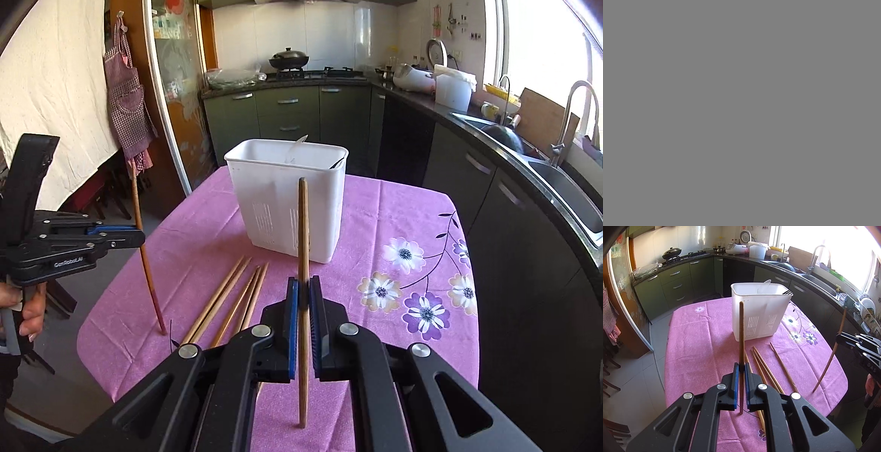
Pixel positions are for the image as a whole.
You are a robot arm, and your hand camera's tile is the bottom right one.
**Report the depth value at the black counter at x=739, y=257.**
~96.7 cm

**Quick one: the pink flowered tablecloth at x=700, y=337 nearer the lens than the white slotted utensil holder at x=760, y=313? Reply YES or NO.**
NO

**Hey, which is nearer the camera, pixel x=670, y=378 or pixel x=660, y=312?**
pixel x=670, y=378

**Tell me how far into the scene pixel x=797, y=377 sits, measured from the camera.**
~25.7 cm

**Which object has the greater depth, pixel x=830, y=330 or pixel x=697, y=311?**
pixel x=830, y=330

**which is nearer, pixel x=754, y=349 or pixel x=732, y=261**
pixel x=754, y=349

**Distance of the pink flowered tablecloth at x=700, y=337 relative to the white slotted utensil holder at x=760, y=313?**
~19.9 cm

